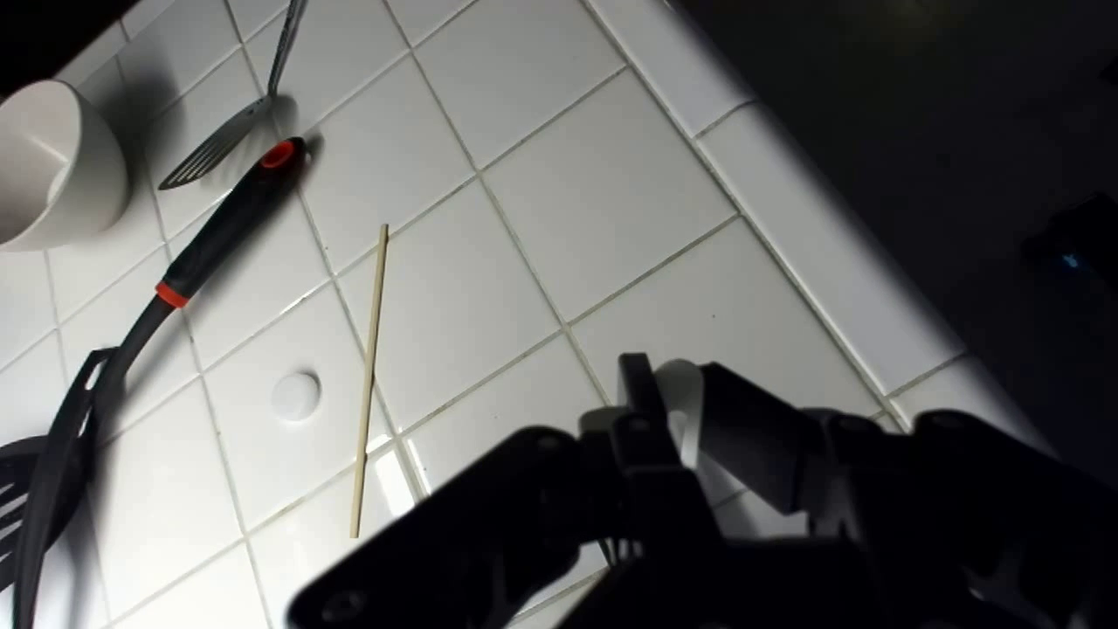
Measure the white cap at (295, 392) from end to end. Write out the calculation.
Real span ≈ 2.9 cm
Edges: (289, 374), (304, 419)
Apparent span = √((304 − 289)² + (419 − 374)²) = 47 px
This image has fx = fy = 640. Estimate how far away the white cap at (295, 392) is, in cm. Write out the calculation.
Depth = focal length × real span / apparent span = 640 × 2.9 / 47 = 39.5 cm
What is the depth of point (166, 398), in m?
0.421
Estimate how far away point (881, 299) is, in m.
0.279
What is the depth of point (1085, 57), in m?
1.096
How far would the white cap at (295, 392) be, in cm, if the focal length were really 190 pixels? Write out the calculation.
Depth = focal length × real span / apparent span = 190 × 2.9 / 47 = 11.7 cm
